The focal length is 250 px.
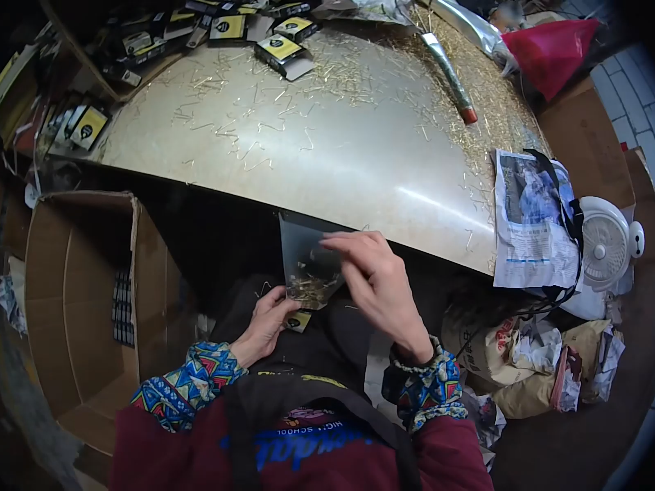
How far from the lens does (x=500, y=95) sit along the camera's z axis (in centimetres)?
45.4

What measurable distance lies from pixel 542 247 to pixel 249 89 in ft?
1.922

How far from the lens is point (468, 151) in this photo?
40.2 centimetres

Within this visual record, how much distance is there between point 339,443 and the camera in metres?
0.200

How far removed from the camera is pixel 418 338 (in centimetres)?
25.0

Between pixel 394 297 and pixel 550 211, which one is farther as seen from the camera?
pixel 550 211

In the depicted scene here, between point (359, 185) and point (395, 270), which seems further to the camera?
point (359, 185)

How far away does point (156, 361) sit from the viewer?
37.5cm

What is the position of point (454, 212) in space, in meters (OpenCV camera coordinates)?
(0.214, -0.057, 0.383)

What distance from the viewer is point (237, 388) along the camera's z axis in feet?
0.847

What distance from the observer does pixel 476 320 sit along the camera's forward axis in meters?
0.760

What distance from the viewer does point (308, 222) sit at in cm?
34.4

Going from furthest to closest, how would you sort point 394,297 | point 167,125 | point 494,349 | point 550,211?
1. point 494,349
2. point 550,211
3. point 167,125
4. point 394,297

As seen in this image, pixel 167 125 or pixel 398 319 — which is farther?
pixel 167 125

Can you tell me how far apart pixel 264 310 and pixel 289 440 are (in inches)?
8.66

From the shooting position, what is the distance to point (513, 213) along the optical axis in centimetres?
39.5

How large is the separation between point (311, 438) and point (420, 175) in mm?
387

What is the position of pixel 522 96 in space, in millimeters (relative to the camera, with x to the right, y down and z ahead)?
(595, -451, 484)

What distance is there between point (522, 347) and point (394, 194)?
86.8 cm

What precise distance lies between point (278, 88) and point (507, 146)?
1.632 feet

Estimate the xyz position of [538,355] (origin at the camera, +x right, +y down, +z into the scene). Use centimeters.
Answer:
(84.1, 42.0, 65.7)

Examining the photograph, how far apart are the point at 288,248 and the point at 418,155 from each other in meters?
0.257

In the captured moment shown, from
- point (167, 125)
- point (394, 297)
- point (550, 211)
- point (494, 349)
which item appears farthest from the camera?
point (494, 349)
